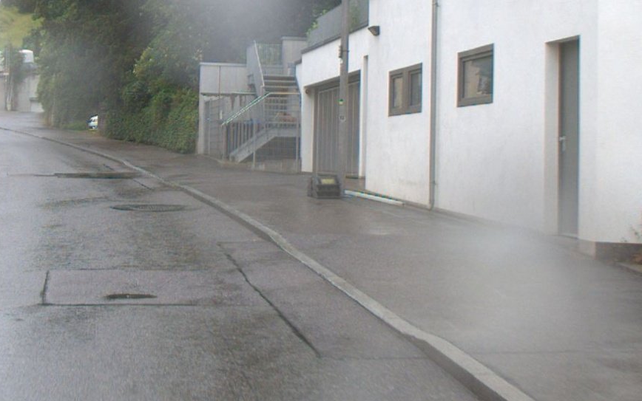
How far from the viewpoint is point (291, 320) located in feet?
29.9

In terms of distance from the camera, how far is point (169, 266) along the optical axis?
467 inches

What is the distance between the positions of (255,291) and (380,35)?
37.3 feet

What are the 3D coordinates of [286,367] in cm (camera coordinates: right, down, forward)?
(-21, 97, 739)

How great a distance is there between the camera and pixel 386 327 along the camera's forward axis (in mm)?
8689

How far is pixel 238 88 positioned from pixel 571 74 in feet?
81.7

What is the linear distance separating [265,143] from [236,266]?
2159 centimetres

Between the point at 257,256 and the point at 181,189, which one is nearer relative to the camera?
the point at 257,256

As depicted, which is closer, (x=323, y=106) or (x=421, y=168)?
(x=421, y=168)

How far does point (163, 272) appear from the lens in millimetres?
11469

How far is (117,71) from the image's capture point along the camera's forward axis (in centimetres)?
4815

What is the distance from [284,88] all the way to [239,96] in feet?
4.95

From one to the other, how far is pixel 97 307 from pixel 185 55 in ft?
99.8

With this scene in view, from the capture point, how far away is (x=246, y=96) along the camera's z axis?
38.1 m

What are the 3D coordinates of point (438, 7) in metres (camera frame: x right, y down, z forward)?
(1.73, -2.72, 17.72)

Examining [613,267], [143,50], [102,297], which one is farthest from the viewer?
[143,50]

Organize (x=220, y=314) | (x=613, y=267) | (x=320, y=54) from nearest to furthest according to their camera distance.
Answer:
(x=220, y=314) < (x=613, y=267) < (x=320, y=54)

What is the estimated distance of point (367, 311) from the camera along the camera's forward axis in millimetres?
9358

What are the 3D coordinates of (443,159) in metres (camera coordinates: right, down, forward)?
(1.76, -0.58, 17.74)

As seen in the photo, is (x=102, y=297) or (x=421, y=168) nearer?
(x=102, y=297)

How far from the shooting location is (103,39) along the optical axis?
4865 cm

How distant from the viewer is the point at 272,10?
46.0m

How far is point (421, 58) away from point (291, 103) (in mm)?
19494
